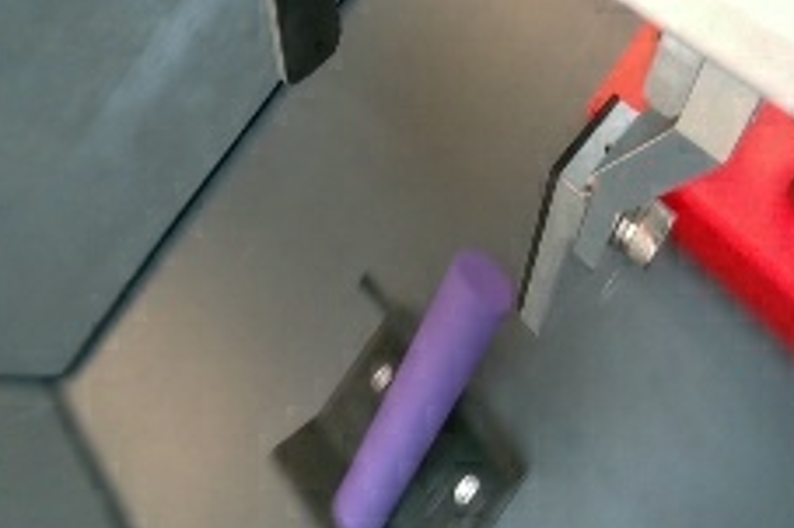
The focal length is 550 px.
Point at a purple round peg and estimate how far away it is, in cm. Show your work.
Location: (473, 295)
Endpoints: (393, 384), (445, 414)
Span in pixels = √((445 - 393)² + (414 - 384)²) = 60 px
True span ≈ 2.9 cm
Depth = focal length × true span / span in pixels = 550 × 2.9 / 60 = 26.6 cm
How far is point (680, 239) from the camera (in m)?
0.34
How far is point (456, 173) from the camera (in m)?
0.39
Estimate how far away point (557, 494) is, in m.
0.33
